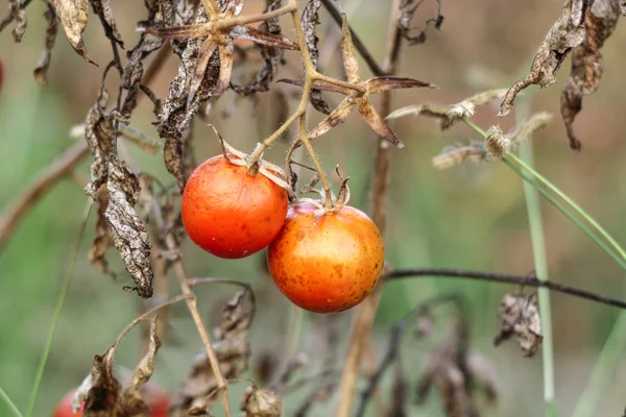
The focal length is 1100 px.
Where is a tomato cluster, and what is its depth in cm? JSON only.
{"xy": [290, 235], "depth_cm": 27.6}
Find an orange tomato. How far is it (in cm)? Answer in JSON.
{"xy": [327, 259], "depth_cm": 26.9}
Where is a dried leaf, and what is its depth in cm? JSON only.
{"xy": [128, 226], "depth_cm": 27.9}
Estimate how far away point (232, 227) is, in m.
0.268
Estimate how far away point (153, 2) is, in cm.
29.2
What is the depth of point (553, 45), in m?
0.273
